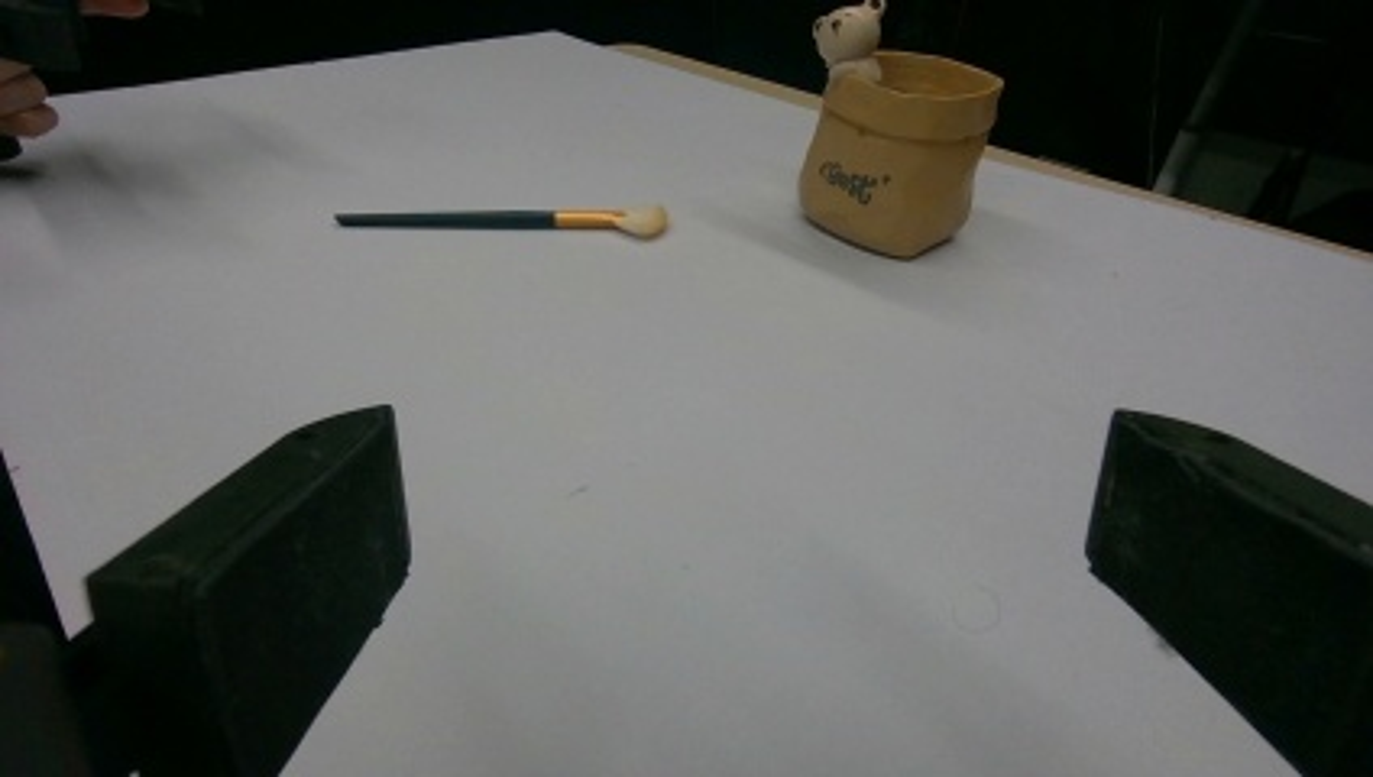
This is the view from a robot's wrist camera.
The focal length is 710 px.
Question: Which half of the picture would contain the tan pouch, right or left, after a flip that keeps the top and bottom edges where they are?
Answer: left

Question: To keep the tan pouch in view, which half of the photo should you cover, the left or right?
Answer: left

